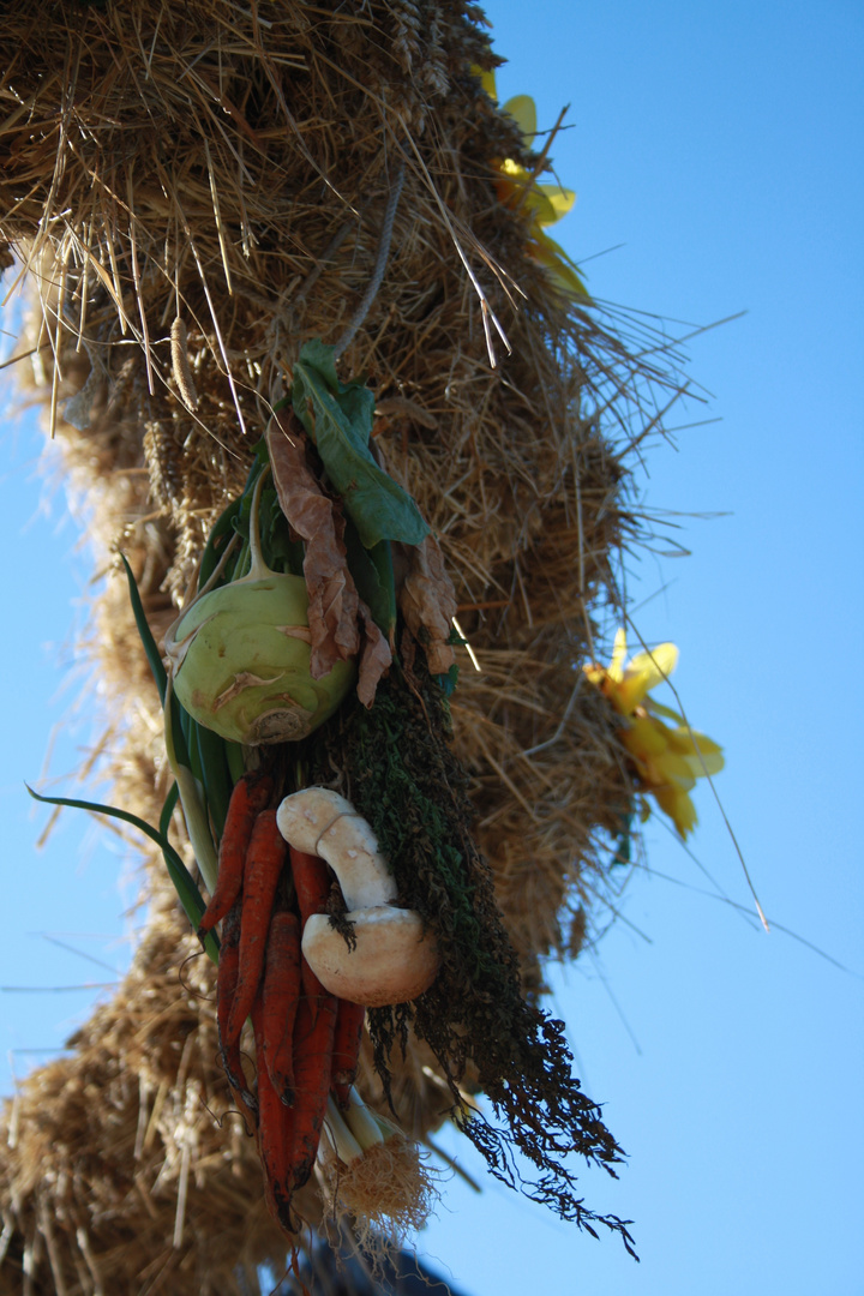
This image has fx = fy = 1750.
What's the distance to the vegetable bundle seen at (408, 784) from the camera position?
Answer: Roughly 38.8 inches from the viewpoint.
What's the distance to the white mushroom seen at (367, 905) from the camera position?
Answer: Roughly 37.0 inches from the viewpoint.
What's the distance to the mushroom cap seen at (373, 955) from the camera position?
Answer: Roughly 36.1 inches from the viewpoint.
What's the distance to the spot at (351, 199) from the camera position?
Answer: Roughly 52.0 inches from the viewpoint.
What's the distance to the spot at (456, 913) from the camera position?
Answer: Roughly 36.7 inches from the viewpoint.
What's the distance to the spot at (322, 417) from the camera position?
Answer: Roughly 43.7 inches from the viewpoint.
